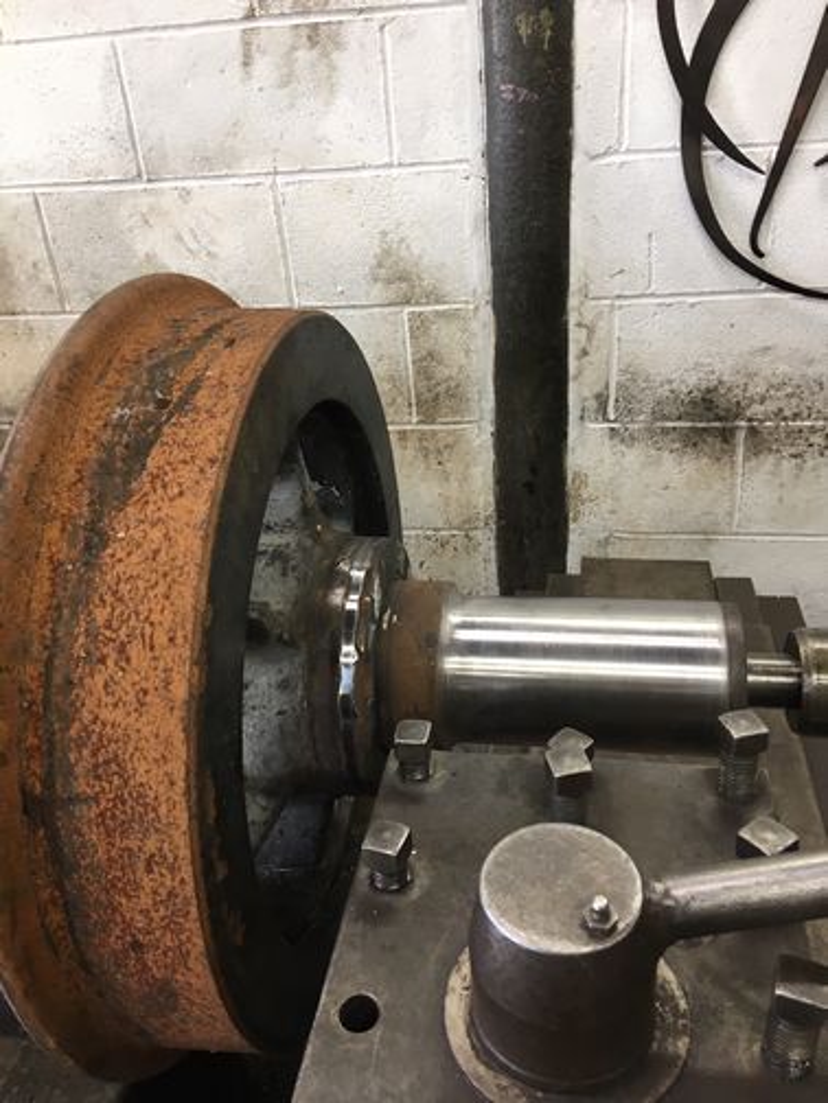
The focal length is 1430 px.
Input: What would a ruler say the cinder block @ (x=259, y=99) is, lengthwise?
A) 19 cm
B) 39 cm
Output: B)
Input: At what distance from the camera does the cinder block @ (x=259, y=99) appear?
A) 223 cm
B) 146 cm
C) 340 cm
Output: A)
